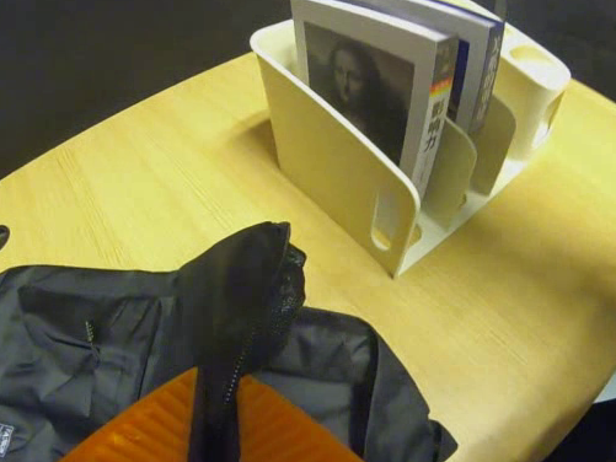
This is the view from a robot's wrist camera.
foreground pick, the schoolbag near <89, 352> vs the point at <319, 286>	the schoolbag near <89, 352>
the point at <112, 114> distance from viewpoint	570mm
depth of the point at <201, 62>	606mm
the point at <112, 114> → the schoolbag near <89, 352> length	474mm
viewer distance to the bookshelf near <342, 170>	367mm
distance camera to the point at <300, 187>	472mm
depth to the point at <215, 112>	570mm
